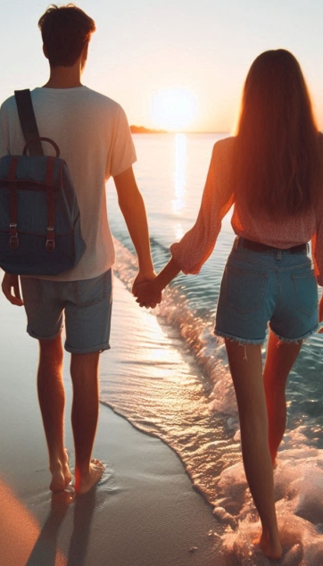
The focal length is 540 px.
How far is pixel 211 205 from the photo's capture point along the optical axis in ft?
6.99

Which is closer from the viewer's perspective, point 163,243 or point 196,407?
point 196,407

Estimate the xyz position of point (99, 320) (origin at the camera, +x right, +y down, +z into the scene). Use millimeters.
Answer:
(-284, 174, 2433)

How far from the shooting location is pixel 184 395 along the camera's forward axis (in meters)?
3.94

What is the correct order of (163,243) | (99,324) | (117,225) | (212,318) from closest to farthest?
1. (99,324)
2. (212,318)
3. (163,243)
4. (117,225)

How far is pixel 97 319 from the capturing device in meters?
2.43

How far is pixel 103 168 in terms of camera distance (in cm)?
232

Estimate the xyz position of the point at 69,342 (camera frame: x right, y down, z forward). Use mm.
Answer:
(-426, 274, 2442)

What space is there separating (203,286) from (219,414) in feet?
12.2

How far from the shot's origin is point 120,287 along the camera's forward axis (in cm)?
791

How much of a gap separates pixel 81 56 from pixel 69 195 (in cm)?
61

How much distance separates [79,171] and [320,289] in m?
7.06

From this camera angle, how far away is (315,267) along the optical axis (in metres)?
2.42

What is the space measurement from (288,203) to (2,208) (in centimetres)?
112

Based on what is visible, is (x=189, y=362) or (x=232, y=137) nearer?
(x=232, y=137)

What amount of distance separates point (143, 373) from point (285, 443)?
141cm

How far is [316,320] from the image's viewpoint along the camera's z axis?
2313mm

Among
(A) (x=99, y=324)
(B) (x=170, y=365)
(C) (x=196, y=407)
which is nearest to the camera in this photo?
(A) (x=99, y=324)

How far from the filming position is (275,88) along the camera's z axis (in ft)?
6.65

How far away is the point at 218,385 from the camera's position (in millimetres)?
4071

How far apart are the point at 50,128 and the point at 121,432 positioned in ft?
6.34

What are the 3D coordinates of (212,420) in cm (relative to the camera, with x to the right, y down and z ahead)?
(34, 92, 354)

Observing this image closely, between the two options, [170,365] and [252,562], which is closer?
[252,562]
